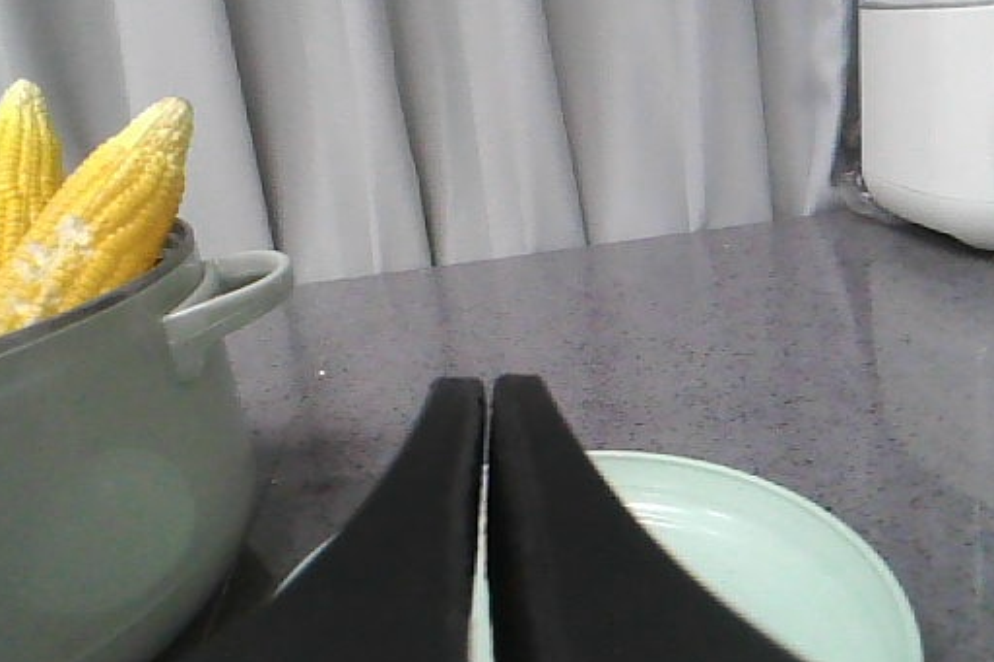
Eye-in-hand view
Report the depth value at the pot at [59, 464].
A: 17.2 cm
B: 28.6 cm
B
From the jaws, how far left or right is the pot at [59, 464]?
A: left: 12.2 cm
B: right: 12.2 cm
A
Please say distance from gripper finger tip until the corn at [12, 167].
A: 36.8 cm
B: 65.9 cm
C: 20.5 cm
D: 118.2 cm
A
which way in the cam pic up or down so the jaws face the pot at [59, 464]
A: up
B: down
B
